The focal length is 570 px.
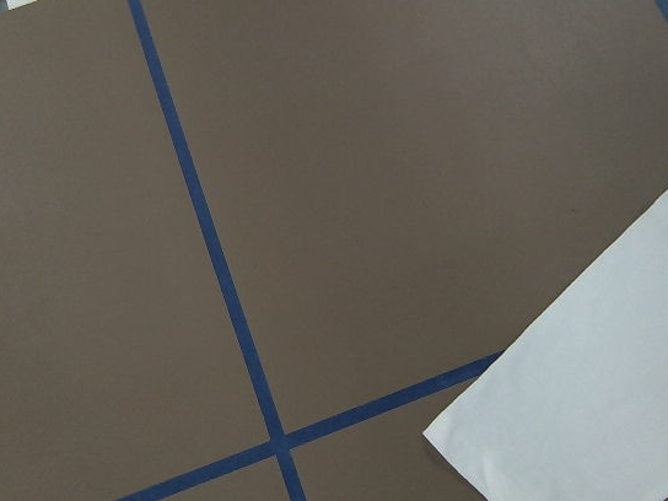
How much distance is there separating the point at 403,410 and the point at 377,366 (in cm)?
3.4

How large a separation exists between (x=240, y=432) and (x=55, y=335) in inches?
5.81

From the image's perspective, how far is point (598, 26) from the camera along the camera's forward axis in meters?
0.449

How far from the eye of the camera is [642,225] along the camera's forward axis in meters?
0.411

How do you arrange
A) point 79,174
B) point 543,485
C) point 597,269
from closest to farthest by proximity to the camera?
point 543,485 < point 597,269 < point 79,174

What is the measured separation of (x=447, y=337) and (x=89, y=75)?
0.340 m

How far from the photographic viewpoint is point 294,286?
0.408 m

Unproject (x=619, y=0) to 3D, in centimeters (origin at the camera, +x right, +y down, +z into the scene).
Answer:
(22.8, -20.0, 45.4)

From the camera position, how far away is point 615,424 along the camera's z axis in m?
0.381

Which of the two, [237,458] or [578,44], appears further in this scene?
[578,44]

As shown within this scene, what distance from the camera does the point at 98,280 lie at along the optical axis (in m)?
0.412

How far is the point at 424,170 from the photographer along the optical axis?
16.74 inches

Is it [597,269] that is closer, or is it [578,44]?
[597,269]

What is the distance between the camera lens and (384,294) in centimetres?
40.5

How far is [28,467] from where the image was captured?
384 mm

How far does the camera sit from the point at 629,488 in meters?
0.371

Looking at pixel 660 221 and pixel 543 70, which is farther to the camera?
pixel 543 70

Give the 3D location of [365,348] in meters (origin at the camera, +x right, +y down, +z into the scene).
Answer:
(0.022, 0.068, 0.397)

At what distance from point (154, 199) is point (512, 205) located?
0.867 feet

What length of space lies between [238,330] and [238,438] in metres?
0.072

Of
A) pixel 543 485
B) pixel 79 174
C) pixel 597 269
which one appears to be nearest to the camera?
pixel 543 485

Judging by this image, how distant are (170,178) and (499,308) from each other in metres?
0.258

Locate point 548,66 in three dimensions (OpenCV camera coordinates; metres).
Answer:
(0.166, -0.143, 0.442)
